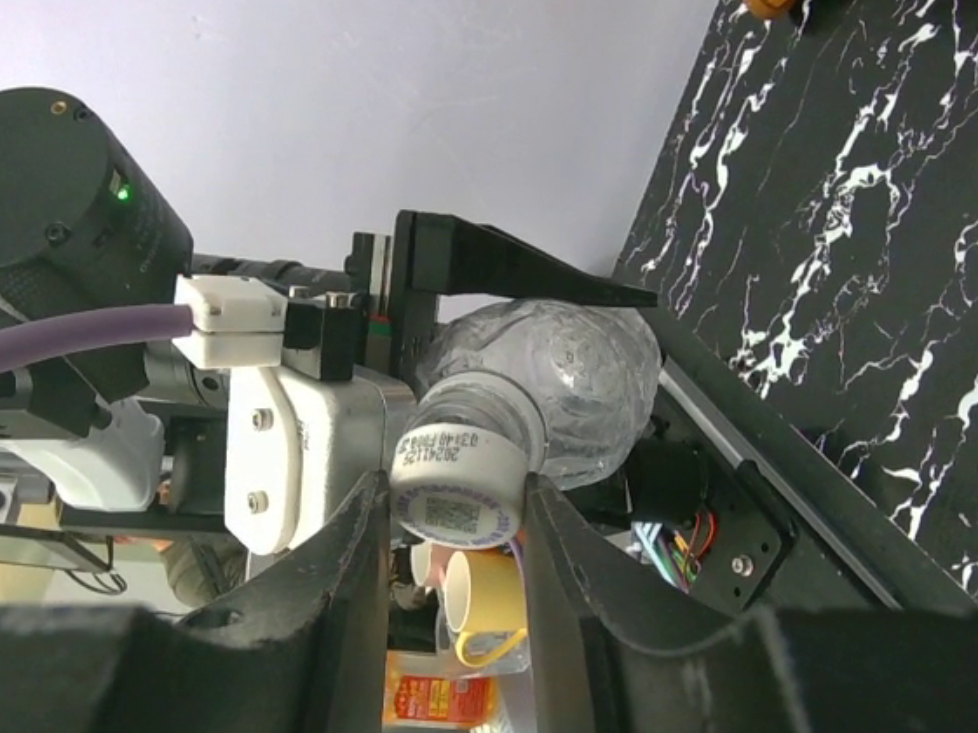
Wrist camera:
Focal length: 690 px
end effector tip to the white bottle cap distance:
0.013 metres
